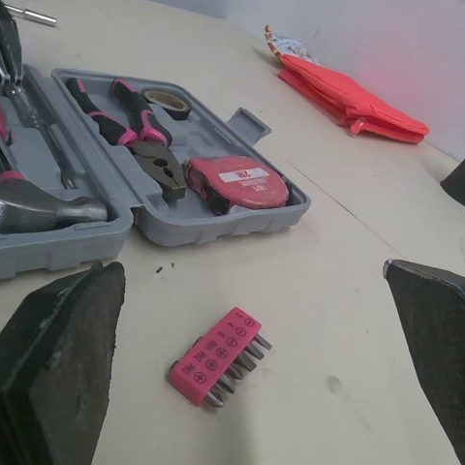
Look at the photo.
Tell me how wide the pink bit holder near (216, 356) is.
~1.0 inches.
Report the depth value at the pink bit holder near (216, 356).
~5.9 inches.
